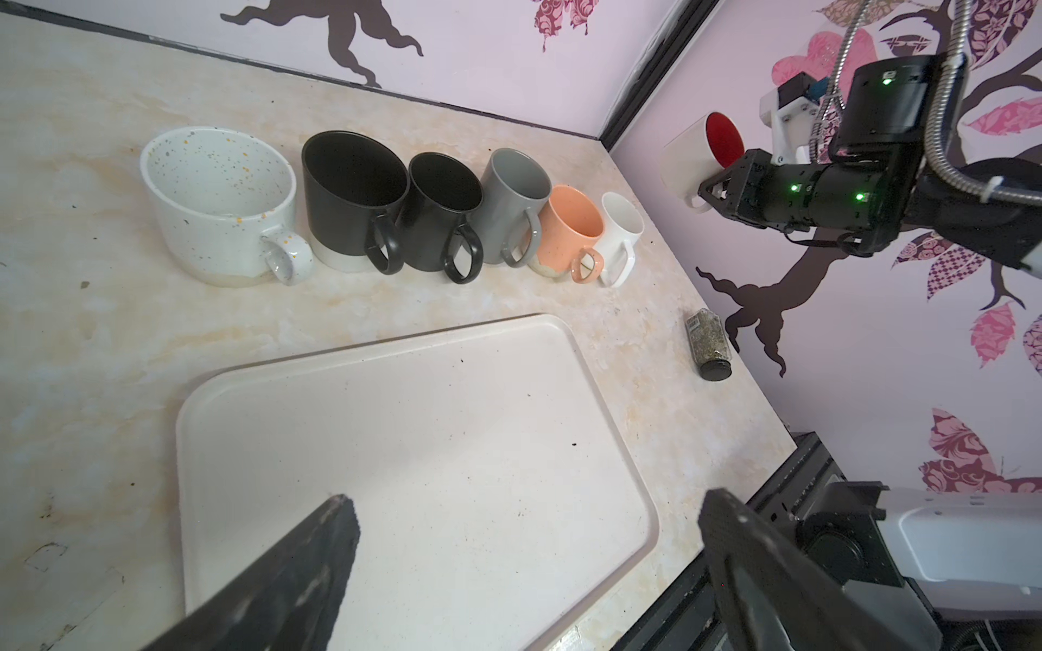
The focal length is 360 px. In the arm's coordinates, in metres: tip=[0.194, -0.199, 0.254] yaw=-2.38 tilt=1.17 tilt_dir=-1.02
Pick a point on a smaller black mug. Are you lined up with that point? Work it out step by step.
Smaller black mug: at (457, 182)
Going straight down, the gripper lands at: (375, 581)
Offset right in the picture ≈ -0.004 m
Offset up in the picture ≈ 0.345 m
Picture right, in the arm's axes = (cos(yaw), sin(yaw)) = (cos(-2.38), sin(-2.38)) = (-0.724, -0.690)
Picture up, in the arm's axes = (-sin(yaw), cos(yaw)) = (0.690, -0.724)
Move = offset right × picture right + offset up × picture up = -0.004 × (-0.724, -0.690) + 0.345 × (0.690, -0.724) = (0.241, -0.247) m
Goal = tip + move = (0.194, -0.199) + (0.241, -0.247) = (0.435, -0.446) m
Length of the move = √(0.241² + (-0.247)²) = 0.345 m
Lined up (within 0.02 m)? 0.345 ≥ 0.02, so no
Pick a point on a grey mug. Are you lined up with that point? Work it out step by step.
Grey mug: at (515, 220)
Going straight down, the gripper lands at: (375, 581)
Offset right in the picture ≈ 0.068 m
Offset up in the picture ≈ 0.319 m
Picture right, in the arm's axes = (cos(yaw), sin(yaw)) = (cos(-2.38), sin(-2.38)) = (-0.724, -0.690)
Picture up, in the arm's axes = (-sin(yaw), cos(yaw)) = (0.690, -0.724)
Move = offset right × picture right + offset up × picture up = 0.068 × (-0.724, -0.690) + 0.319 × (0.690, -0.724) = (0.171, -0.278) m
Goal = tip + move = (0.194, -0.199) + (0.171, -0.278) = (0.365, -0.477) m
Length of the move = √(0.171² + (-0.278)²) = 0.326 m
Lined up (within 0.02 m)? 0.326 ≥ 0.02, so no
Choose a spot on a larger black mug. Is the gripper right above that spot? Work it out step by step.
Larger black mug: at (356, 177)
Going straight down, the gripper lands at: (375, 581)
Offset right in the picture ≈ -0.101 m
Offset up in the picture ≈ 0.305 m
Picture right, in the arm's axes = (cos(yaw), sin(yaw)) = (cos(-2.38), sin(-2.38)) = (-0.724, -0.690)
Picture up, in the arm's axes = (-sin(yaw), cos(yaw)) = (0.690, -0.724)
Move = offset right × picture right + offset up × picture up = -0.101 × (-0.724, -0.690) + 0.305 × (0.690, -0.724) = (0.284, -0.151) m
Goal = tip + move = (0.194, -0.199) + (0.284, -0.151) = (0.478, -0.350) m
Length of the move = √(0.284² + (-0.151)²) = 0.322 m
Lined up (within 0.02 m)? 0.322 ≥ 0.02, so no
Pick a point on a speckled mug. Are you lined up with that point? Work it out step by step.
Speckled mug: at (218, 177)
Going straight down, the gripper lands at: (375, 581)
Offset right in the picture ≈ -0.199 m
Offset up in the picture ≈ 0.260 m
Picture right, in the arm's axes = (cos(yaw), sin(yaw)) = (cos(-2.38), sin(-2.38)) = (-0.724, -0.690)
Picture up, in the arm's axes = (-sin(yaw), cos(yaw)) = (0.690, -0.724)
Move = offset right × picture right + offset up × picture up = -0.199 × (-0.724, -0.690) + 0.260 × (0.690, -0.724) = (0.323, -0.051) m
Goal = tip + move = (0.194, -0.199) + (0.323, -0.051) = (0.517, -0.250) m
Length of the move = √(0.323² + (-0.051)²) = 0.327 m
Lined up (within 0.02 m)? 0.327 ≥ 0.02, so no
